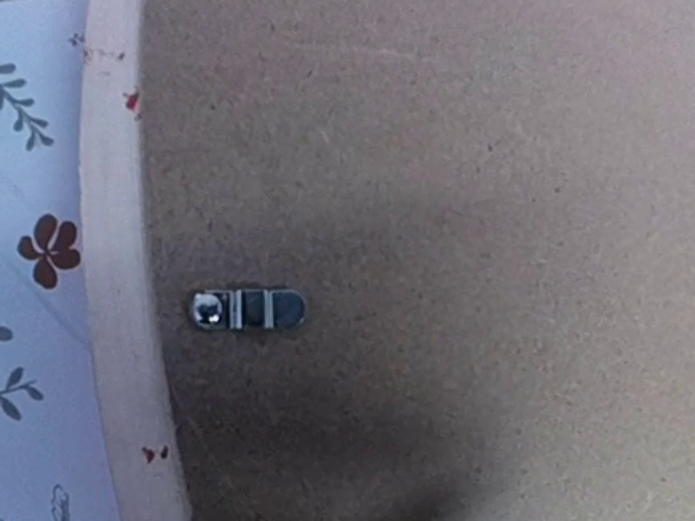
The longest measurement of the small metal clip at column 219, row 309 is around 26 millimeters.
